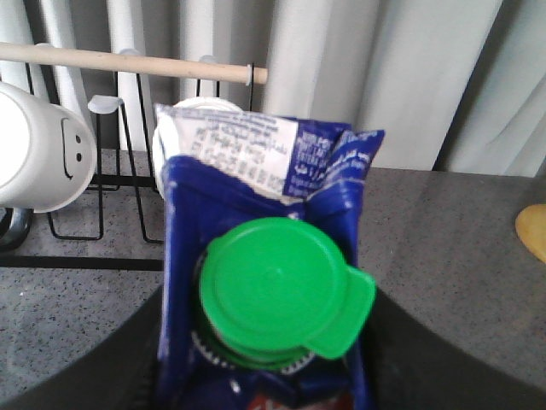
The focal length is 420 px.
the spot at pixel <304, 51> camera depth: 474 mm
the spot at pixel <535, 367> range from camera: 343 mm
the spot at pixel <368, 230> depth: 465 mm
the spot at pixel <519, 61> distance to camera: 500 mm
the spot at pixel <241, 364> depth estimate: 82 mm
more remote of the spot at pixel <206, 184> and the spot at pixel <409, 108>: The spot at pixel <409, 108>
estimated 3D distance, the spot at pixel <241, 364> to the spot at pixel <409, 108>: 500 mm
true distance the spot at pixel <206, 184> to the spot at pixel <535, 367>: 374 mm
